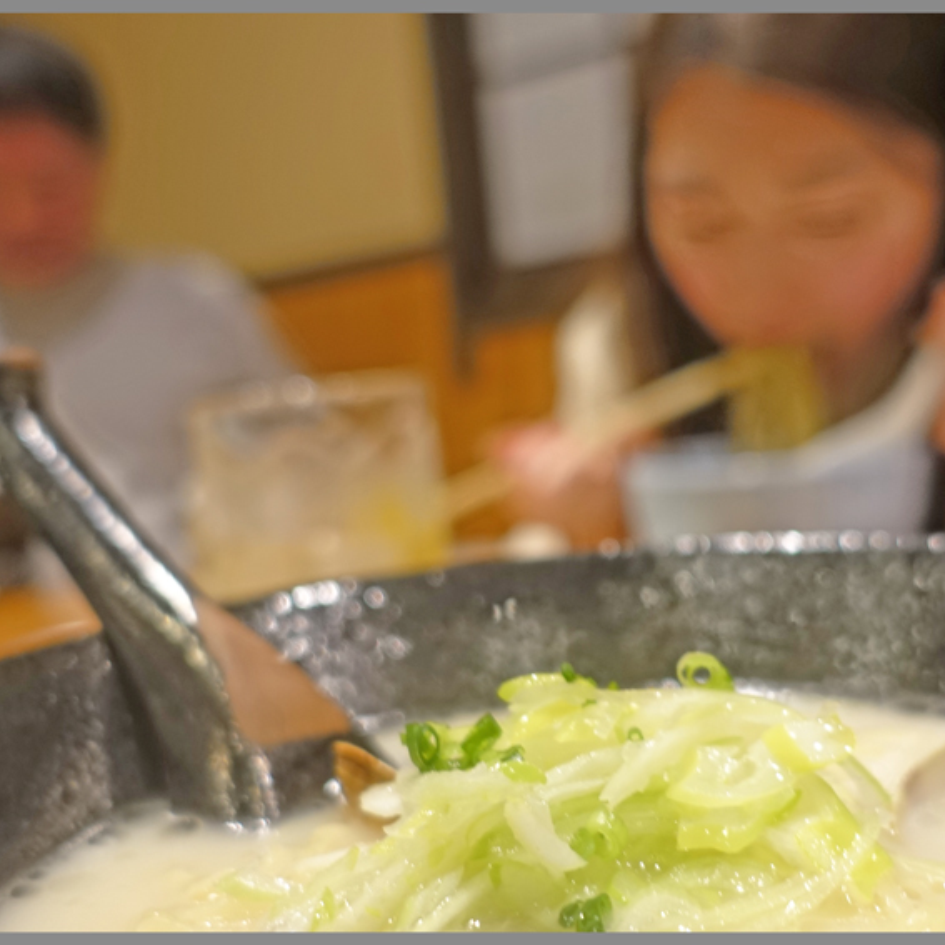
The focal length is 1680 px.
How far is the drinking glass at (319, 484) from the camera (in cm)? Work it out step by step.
Opposite edges: (186, 493), (448, 493)
True span ≈ 9.3 cm
Apparent span = 448 − 186 = 262 px
Depth = focal length × true span ÷ apparent span = 1680 × 9.3 ÷ 262 = 59.6 cm
